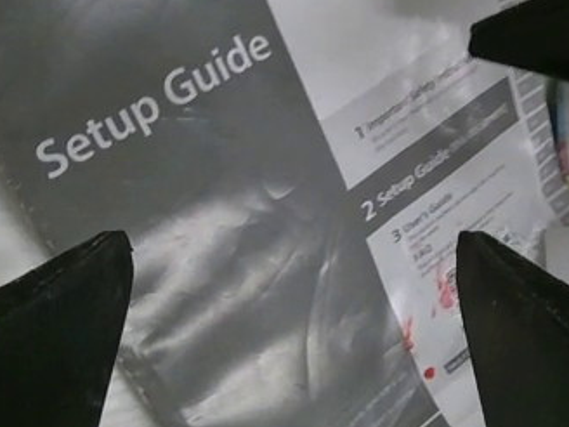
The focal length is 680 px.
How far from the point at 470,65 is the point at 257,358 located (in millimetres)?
125

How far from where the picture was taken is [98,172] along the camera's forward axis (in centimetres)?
18.3

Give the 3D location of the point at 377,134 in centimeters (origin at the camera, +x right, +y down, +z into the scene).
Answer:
(3.1, -2.6, 22.2)

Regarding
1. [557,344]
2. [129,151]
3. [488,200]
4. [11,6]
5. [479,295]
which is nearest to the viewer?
[557,344]

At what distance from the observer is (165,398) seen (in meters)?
0.204

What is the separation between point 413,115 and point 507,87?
0.046 meters

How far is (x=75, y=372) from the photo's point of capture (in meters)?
0.121

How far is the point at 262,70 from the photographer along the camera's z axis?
0.202 metres

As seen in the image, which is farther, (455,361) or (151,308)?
(455,361)

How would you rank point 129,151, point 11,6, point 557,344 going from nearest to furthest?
point 557,344 → point 11,6 → point 129,151

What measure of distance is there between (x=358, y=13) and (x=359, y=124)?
0.035 metres

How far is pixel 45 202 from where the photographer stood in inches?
6.93

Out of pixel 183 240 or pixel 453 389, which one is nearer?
pixel 183 240

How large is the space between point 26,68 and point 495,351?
0.127 metres

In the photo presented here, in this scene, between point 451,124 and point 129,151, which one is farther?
point 451,124

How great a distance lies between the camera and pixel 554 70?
0.625ft

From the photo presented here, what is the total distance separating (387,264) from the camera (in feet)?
0.769

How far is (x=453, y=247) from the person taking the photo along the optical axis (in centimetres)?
24.8

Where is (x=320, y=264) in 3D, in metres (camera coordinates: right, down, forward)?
(0.012, 0.017, 0.224)

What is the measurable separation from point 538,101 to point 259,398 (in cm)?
15.2

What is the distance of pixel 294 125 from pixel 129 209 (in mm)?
56

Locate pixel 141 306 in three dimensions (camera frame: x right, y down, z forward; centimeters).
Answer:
(-4.0, 2.6, 19.7)

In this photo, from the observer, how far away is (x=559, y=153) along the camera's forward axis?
269 mm
